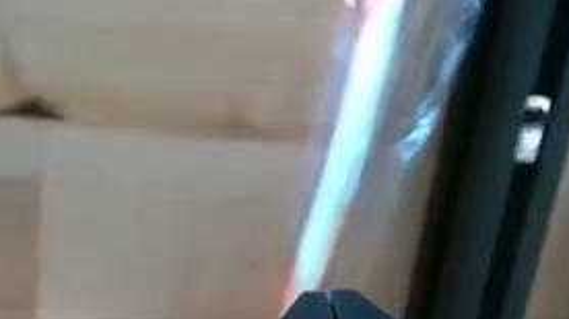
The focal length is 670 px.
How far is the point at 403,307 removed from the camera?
172mm

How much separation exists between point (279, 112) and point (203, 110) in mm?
17

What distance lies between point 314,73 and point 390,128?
2.3cm

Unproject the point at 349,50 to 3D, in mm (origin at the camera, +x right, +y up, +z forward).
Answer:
(14, 24, 150)

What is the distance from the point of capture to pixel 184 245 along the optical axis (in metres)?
0.152

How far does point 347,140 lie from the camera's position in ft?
0.510

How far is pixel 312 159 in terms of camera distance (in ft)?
0.507

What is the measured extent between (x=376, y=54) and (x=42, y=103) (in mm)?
72

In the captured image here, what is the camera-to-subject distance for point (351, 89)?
0.499 feet

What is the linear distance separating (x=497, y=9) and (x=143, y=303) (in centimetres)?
10.3

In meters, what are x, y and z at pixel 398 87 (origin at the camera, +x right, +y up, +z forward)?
(0.026, 0.016, 0.155)

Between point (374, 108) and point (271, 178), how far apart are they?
0.029 m

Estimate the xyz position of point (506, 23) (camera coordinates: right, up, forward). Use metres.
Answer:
(0.048, 0.029, 0.148)

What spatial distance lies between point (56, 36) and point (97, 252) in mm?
47

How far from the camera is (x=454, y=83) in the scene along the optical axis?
6.18 inches

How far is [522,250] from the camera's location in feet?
0.528

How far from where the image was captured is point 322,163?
0.155m

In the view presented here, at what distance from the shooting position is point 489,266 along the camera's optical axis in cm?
16.1
